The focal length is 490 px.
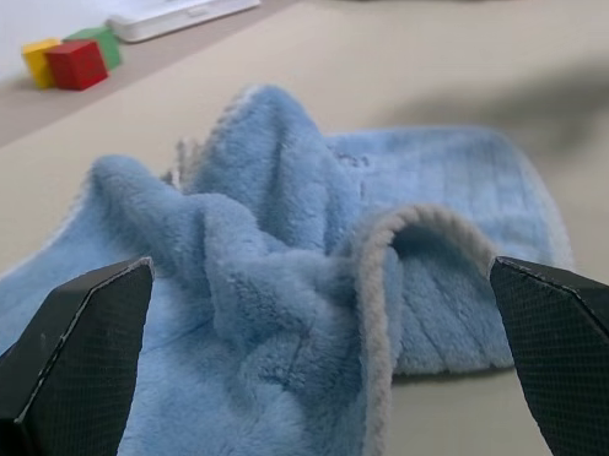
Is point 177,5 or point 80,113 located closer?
point 80,113

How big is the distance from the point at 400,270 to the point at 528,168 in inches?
4.71

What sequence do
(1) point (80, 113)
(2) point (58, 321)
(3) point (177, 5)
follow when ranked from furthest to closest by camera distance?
1. (3) point (177, 5)
2. (1) point (80, 113)
3. (2) point (58, 321)

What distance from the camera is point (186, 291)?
196 millimetres

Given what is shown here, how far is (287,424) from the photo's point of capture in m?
0.145

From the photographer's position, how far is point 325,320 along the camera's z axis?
0.503 ft

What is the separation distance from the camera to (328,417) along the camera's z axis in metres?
0.145

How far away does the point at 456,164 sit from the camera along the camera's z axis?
25.6cm

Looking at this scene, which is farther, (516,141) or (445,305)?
(516,141)

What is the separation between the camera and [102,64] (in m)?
0.496

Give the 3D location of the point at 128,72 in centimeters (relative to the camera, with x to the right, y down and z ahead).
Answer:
(-18.7, -16.6, 50.7)

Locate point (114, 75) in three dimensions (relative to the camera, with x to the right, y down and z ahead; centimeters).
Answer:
(-20.4, -16.5, 51.2)

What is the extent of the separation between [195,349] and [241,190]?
77 mm

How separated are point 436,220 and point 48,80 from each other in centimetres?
48.3

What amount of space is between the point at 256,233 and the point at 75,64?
39.1 centimetres

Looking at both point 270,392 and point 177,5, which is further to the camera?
point 177,5

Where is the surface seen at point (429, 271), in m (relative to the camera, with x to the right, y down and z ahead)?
(0.044, 0.015, 0.174)

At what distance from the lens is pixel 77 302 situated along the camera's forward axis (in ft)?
0.231

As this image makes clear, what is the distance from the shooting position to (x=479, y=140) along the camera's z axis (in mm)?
274

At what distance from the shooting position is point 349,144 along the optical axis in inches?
11.27

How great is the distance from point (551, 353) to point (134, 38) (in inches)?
24.54

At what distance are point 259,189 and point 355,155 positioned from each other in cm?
8.0

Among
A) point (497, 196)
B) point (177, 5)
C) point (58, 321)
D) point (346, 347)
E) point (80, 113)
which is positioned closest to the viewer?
point (58, 321)
